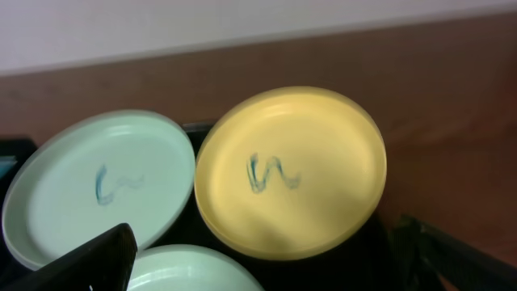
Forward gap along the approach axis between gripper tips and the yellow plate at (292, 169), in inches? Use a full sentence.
The yellow plate at (292, 169) lies ahead of the gripper tips, along the gripper axis, by 6.3 inches.
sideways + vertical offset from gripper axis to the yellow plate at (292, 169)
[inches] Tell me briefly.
Go 1.4 inches right and 2.4 inches down.
